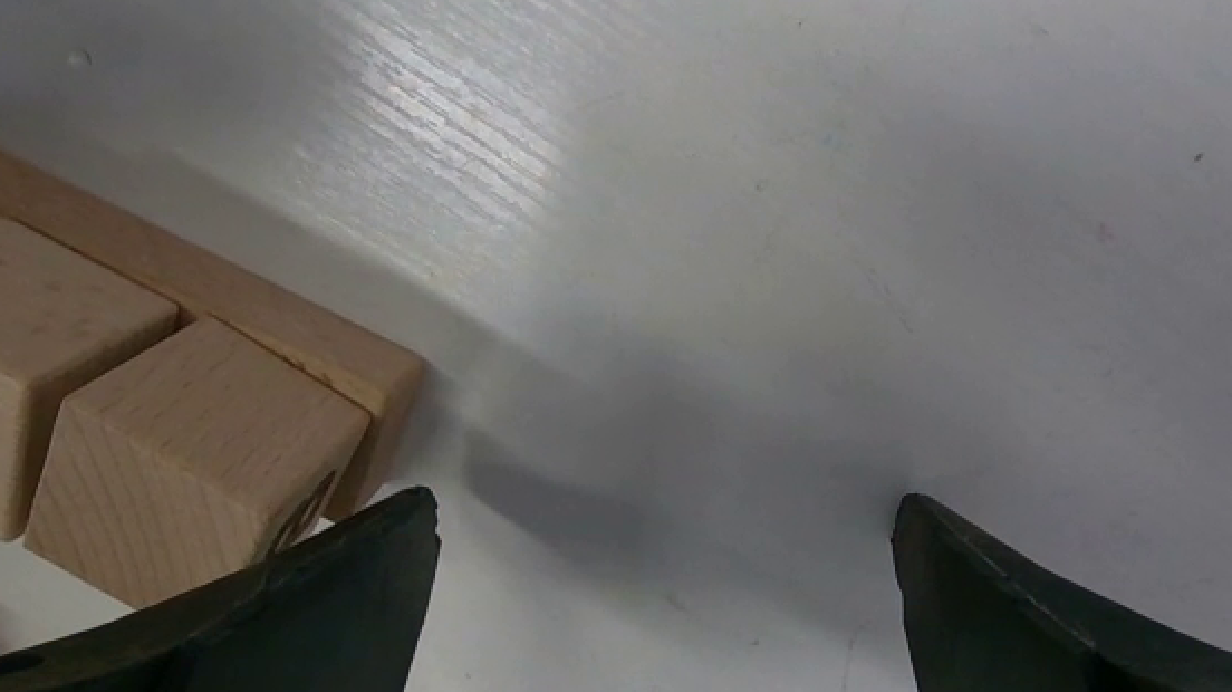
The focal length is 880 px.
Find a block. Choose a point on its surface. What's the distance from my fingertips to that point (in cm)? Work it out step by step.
Where the fingertips would meet: pixel (662, 513), depth ≈ 14.9 cm
Block: pixel (197, 458), depth ≈ 11.3 cm
Ahead = object depth - fingertip depth = 11.3 - 14.9 = -3.6 cm
Right of the fingertips ≈ -5.9 cm
Down from the fingertips ≈ -1.1 cm
Straight-line distance = √(ahead² + right² + down²) = √((-3.6)² + (-5.9)² + (-1.1)²) = 7.0 cm
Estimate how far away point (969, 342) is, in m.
0.134
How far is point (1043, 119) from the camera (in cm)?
11.8
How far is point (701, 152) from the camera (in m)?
0.127
